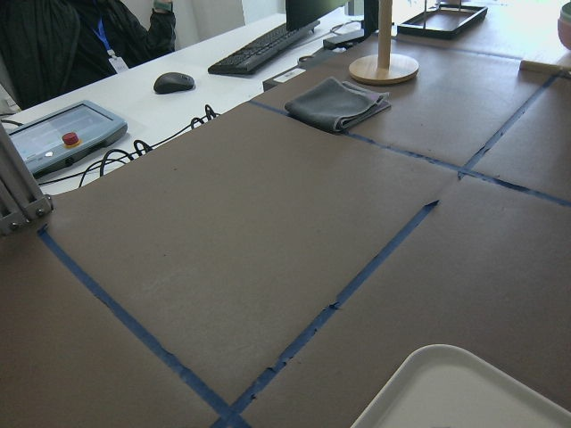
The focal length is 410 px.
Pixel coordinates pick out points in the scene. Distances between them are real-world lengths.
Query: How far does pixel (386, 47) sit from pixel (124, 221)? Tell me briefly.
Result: distance from pixel (124, 221) to pixel (386, 47) is roughly 541 millimeters
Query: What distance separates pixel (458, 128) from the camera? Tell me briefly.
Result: The z-distance from the camera to pixel (458, 128) is 594 millimeters.
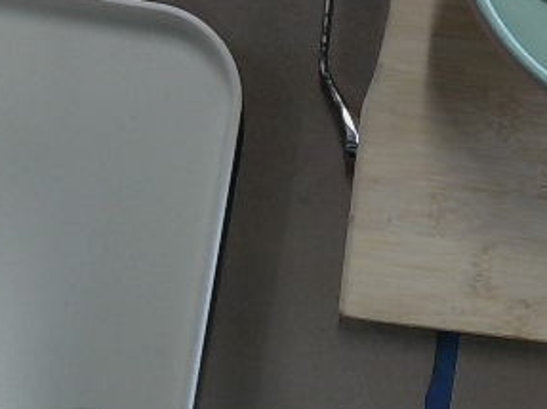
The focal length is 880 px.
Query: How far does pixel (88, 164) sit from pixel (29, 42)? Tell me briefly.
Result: distance from pixel (29, 42) to pixel (88, 164) is roughly 51 millimeters
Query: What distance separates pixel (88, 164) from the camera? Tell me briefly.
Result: The z-distance from the camera to pixel (88, 164) is 346 millimeters.
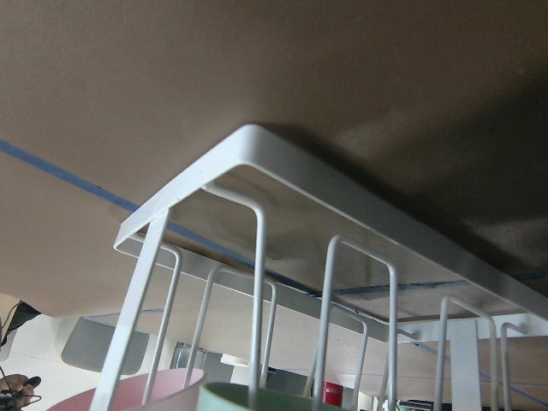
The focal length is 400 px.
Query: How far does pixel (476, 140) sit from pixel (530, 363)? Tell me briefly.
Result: distance from pixel (530, 363) to pixel (476, 140) is roughly 370 millimeters
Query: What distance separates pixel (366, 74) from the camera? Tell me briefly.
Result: The z-distance from the camera to pixel (366, 74) is 101 millimeters.
